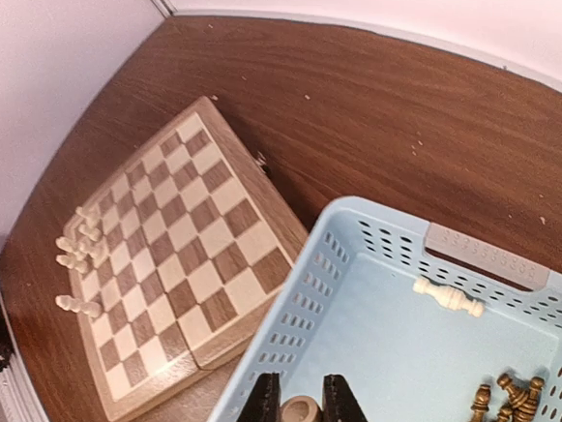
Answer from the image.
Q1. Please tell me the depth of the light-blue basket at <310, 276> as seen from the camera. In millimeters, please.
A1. 211 millimetres

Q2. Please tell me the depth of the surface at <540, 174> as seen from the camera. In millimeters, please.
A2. 234 millimetres

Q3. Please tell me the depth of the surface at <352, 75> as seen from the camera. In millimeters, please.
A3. 357 millimetres

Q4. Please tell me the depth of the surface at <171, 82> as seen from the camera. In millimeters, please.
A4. 494 millimetres

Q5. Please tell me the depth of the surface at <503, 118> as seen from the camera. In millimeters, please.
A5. 267 millimetres

